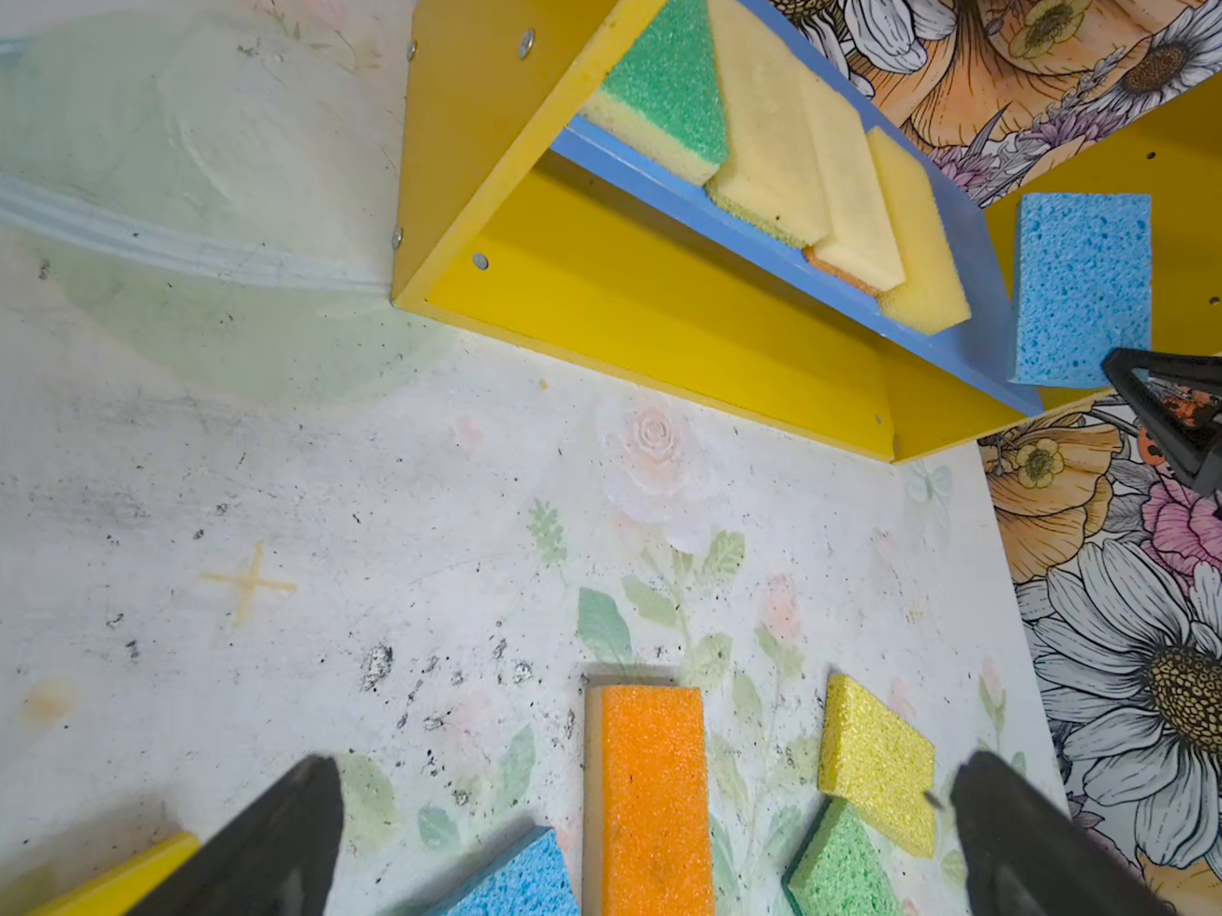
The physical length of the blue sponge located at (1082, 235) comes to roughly 4.7 inches.
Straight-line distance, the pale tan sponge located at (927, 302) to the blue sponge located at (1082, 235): 5.1 inches.
